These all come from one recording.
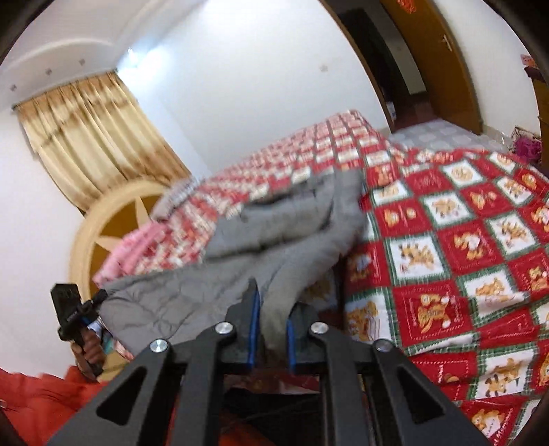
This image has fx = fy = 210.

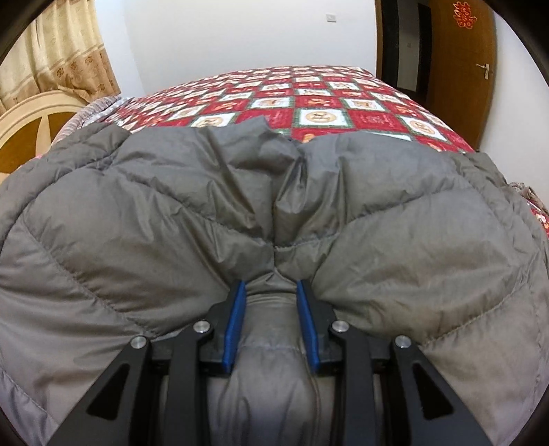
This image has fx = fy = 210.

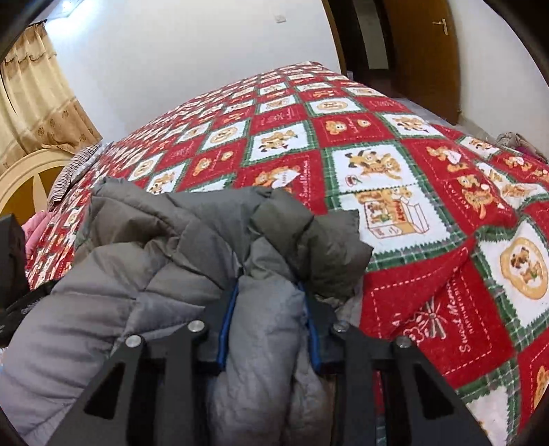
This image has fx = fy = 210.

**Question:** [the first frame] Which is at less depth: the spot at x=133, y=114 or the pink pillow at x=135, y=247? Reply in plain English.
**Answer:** Comparing the spot at x=133, y=114 and the pink pillow at x=135, y=247, the smaller distance from the camera belongs to the pink pillow at x=135, y=247.

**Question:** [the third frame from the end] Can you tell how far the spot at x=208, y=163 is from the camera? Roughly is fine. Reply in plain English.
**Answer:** Along the camera's viewing axis, the spot at x=208, y=163 is 2.7 meters out.

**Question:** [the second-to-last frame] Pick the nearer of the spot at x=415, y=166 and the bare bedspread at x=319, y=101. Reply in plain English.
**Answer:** In the depth comparison of the spot at x=415, y=166 and the bare bedspread at x=319, y=101, the closer one is the spot at x=415, y=166.

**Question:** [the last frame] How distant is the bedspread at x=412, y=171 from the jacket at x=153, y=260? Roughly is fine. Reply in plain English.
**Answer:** The 3D distance between the jacket at x=153, y=260 and the bedspread at x=412, y=171 comes to 0.2 meters.

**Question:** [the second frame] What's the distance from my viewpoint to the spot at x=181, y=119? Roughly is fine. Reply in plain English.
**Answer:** The depth of the spot at x=181, y=119 is 0.4 meters.

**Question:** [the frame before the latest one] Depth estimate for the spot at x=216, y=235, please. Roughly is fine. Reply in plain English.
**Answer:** Seen from the camera, the spot at x=216, y=235 lies at a depth of 0.1 meters.

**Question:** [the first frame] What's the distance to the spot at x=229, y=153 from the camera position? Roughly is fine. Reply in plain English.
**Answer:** The z-distance from the camera to the spot at x=229, y=153 is 2.6 meters.

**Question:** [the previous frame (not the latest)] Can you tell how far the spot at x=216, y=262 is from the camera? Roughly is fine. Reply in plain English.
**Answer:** The picture puts the spot at x=216, y=262 at a depth of 0.1 meters.

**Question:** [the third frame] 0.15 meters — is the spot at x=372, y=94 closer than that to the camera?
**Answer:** No.

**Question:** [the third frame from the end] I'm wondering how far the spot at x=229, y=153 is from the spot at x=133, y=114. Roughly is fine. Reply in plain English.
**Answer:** The vector from the spot at x=133, y=114 to the spot at x=229, y=153 has a length of 1.3 meters.

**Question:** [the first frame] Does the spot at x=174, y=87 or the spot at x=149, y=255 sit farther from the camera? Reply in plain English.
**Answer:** Between the spot at x=174, y=87 and the spot at x=149, y=255, the greater distance from the camera belongs to the spot at x=174, y=87.

